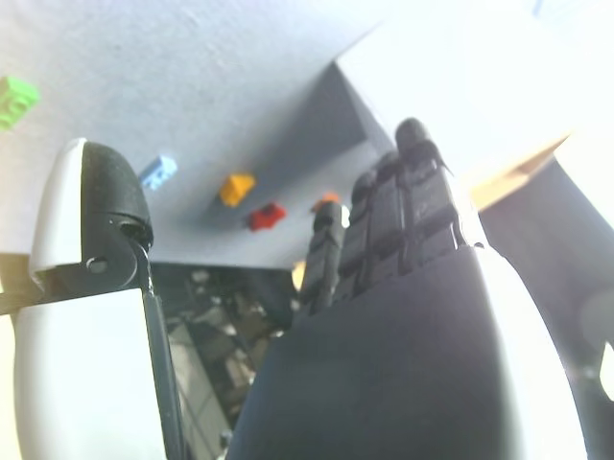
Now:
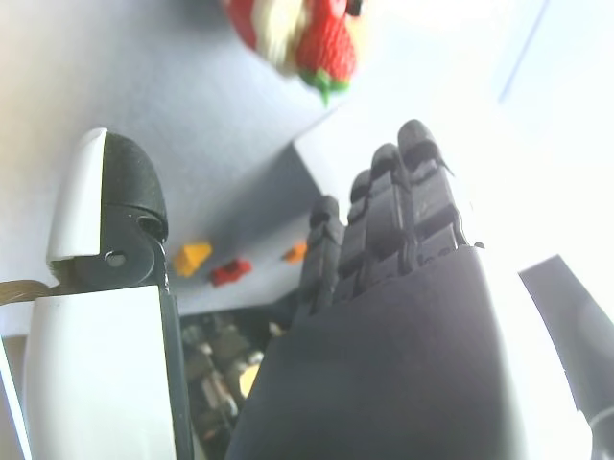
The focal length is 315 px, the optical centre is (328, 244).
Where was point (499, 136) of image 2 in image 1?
[535, 37]
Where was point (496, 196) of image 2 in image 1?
[534, 91]
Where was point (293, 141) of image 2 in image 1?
[335, 59]
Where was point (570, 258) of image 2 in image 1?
[601, 200]
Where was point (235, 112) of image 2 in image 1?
[291, 16]
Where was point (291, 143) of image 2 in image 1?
[333, 61]
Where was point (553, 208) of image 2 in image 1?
[588, 98]
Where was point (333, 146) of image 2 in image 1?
[376, 58]
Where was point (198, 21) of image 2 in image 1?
out of view
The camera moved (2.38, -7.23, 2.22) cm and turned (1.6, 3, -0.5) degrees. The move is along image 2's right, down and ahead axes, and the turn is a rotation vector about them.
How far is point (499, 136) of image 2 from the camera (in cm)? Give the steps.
Same point in image 1: (535, 37)
Lens distortion: small
Without the rotation = (535, 37) rotated by (-1.6, -3, 0.5) degrees = (511, 57)
Disparity in y = 57 - 136 = -79 px
Pixels from centre = 57 - 244 = -187 px
Depth = (focal length * move down - pixels from centre * move ahead) / disparity = (315 * (-7.23) - (-187) * 2.22) / (-79) = (-2277.45 - (-415.14)) / (-79) = -1862.31 / (-79) = 23.6 cm
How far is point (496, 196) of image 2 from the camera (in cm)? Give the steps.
Same point in image 1: (534, 91)
Lens distortion: small
Without the rotation = (534, 91) rotated by (-1.6, -3, 0.5) degrees = (510, 108)
Disparity in y = 108 - 196 = -88 px
Pixels from centre = 108 - 244 = -136 px
Depth = (focal length * move down - pixels from centre * move ahead) / disparity = (315 * (-7.23) - (-136) * 2.22) / (-88) = (-2277.45 - (-301.92)) / (-88) = -1975.53 / (-88) = 22.4 cm
